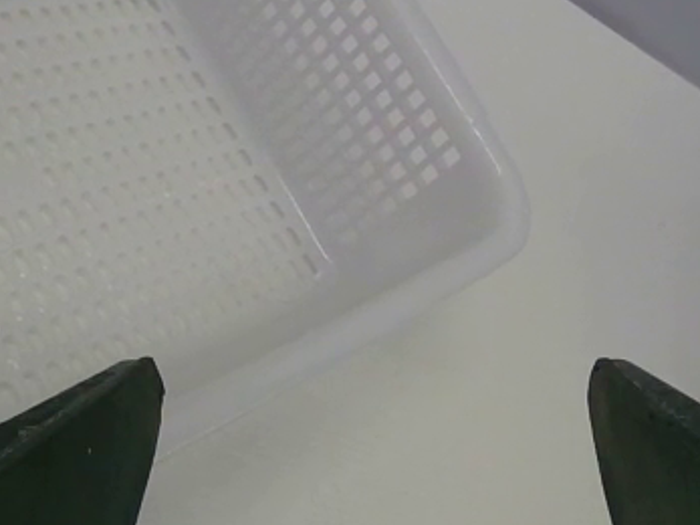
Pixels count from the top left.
Depth reading at pixel (188, 219)? Roughly is fine.
Answer:
approx. 367 mm
Tell me which of pixel (458, 521) and pixel (622, 204) is more distant from the lens.
Answer:
pixel (622, 204)
quick check: pixel (616, 251) or pixel (507, 170) closer to cam?
Answer:
pixel (507, 170)
Distance, pixel (507, 170) to pixel (634, 166)? Roughly is fine.
Answer:
approx. 275 mm
Which of these two is further from the camera: pixel (634, 166), pixel (509, 465)?
Answer:
pixel (634, 166)
For the log: distance between pixel (616, 251) and pixel (622, 204)? Roughly is fine.
Answer:
approx. 45 mm
